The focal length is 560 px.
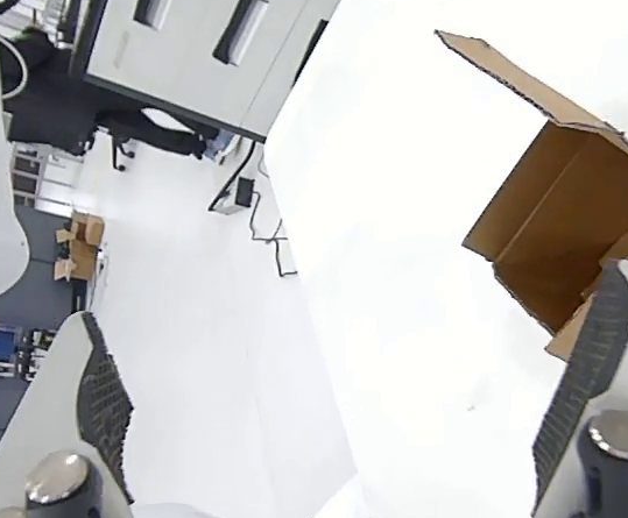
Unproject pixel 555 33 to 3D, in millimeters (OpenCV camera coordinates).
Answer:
(159, -152, 364)

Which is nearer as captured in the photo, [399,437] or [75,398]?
[75,398]

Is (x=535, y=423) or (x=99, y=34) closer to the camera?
(x=535, y=423)

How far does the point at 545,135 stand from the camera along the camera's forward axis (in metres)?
0.228

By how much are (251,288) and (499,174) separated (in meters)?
1.894

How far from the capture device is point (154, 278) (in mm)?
3397

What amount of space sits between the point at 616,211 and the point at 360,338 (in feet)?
0.883

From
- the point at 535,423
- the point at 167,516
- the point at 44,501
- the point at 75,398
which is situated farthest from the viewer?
the point at 167,516

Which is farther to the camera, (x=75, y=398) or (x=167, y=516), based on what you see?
(x=167, y=516)

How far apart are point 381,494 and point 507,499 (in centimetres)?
12.3

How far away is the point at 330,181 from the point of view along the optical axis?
1.915 ft

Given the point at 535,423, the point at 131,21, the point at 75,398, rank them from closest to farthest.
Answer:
the point at 75,398 < the point at 535,423 < the point at 131,21

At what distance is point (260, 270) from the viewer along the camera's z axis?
2.194 m

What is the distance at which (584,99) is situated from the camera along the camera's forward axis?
33.2 centimetres

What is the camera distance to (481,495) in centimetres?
33.3

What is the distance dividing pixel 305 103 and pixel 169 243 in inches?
107.26

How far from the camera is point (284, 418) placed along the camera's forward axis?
1.806 meters

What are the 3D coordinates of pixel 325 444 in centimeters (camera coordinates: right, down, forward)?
(2.4, 53.2, 158.6)

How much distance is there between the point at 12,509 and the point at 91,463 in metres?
0.013

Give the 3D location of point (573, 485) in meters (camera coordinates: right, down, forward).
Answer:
(0.036, 0.032, 0.072)

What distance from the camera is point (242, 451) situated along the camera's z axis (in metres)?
1.993

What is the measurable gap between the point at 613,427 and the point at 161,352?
3102mm

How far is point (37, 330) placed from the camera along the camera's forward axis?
410.7 cm
